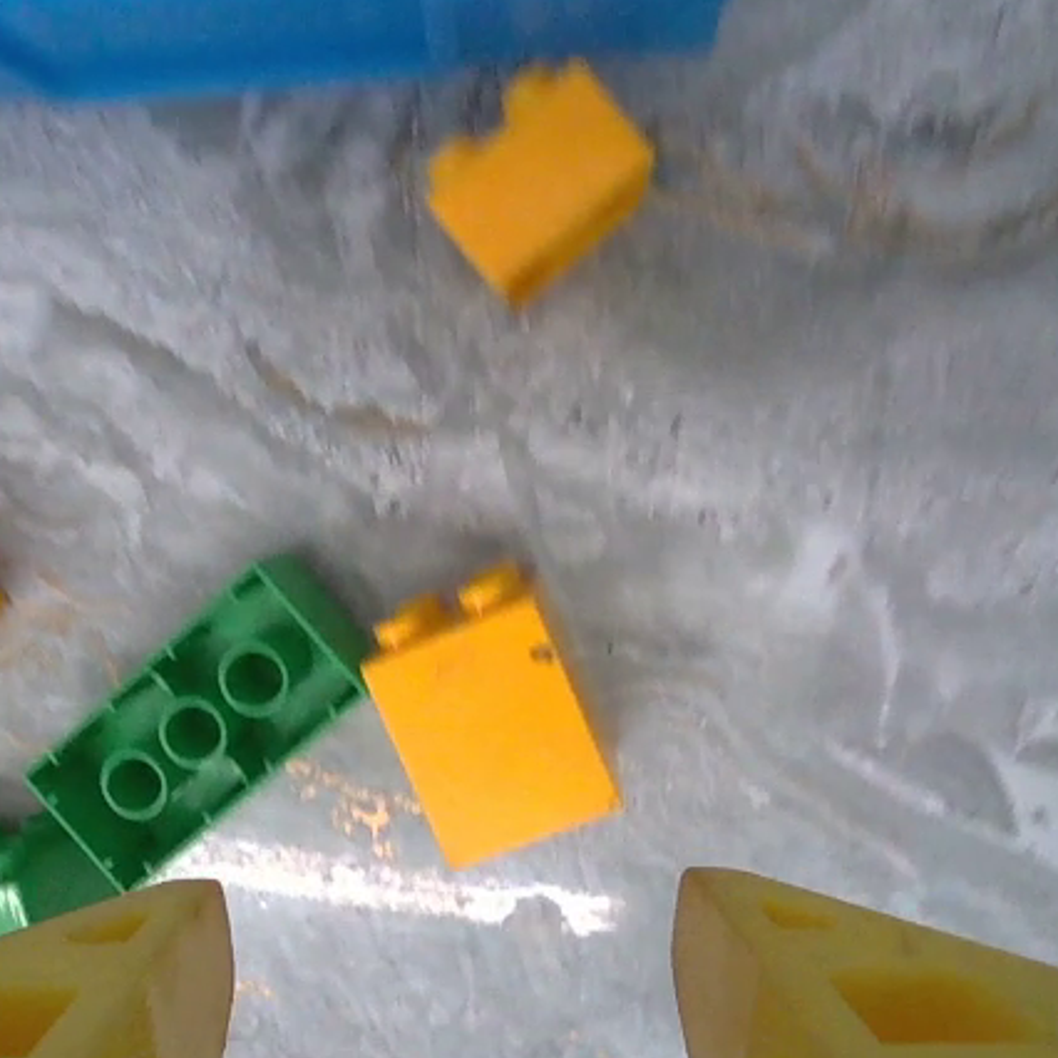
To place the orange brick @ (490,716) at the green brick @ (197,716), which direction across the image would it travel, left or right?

Left

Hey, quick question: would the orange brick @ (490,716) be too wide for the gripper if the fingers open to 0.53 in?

Yes

